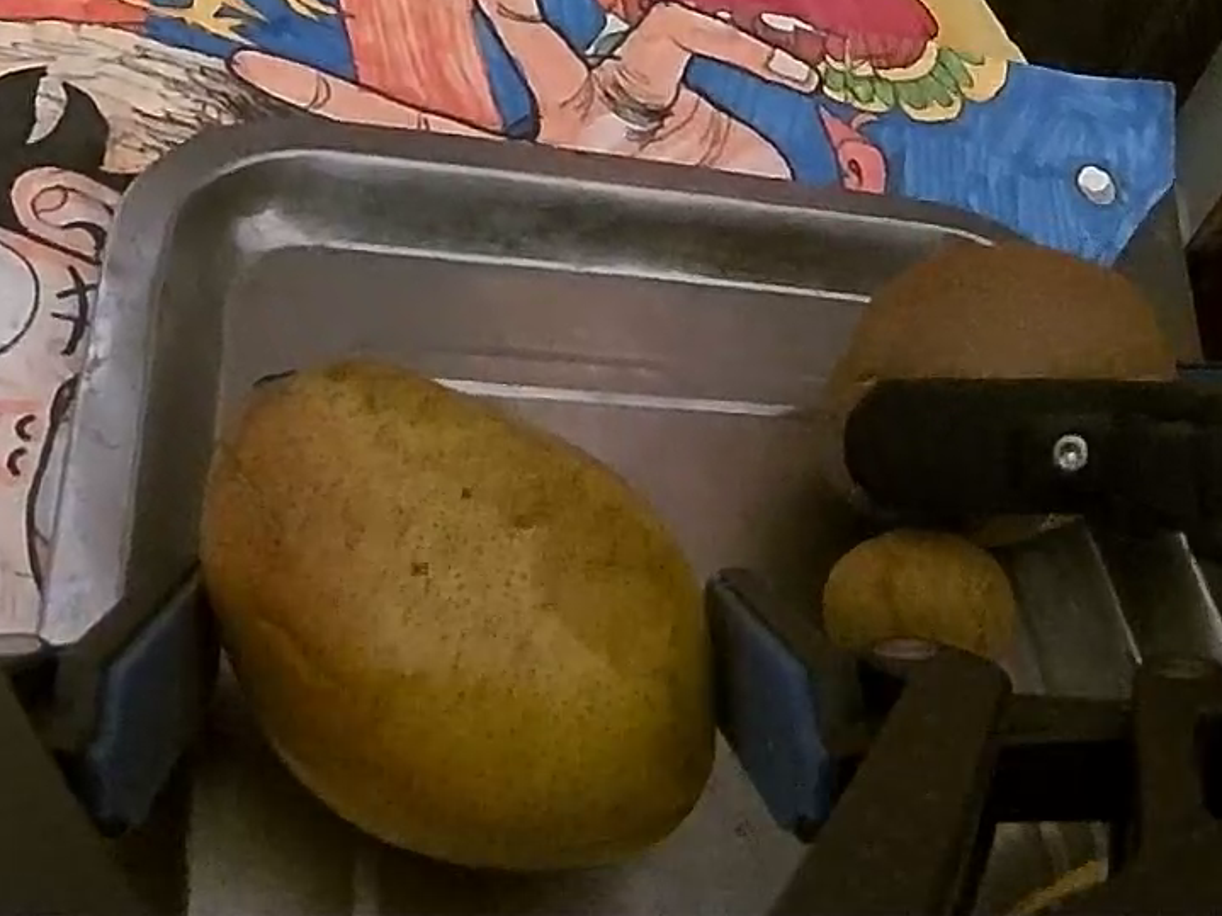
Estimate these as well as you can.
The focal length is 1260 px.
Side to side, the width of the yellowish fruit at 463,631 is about six centimetres.
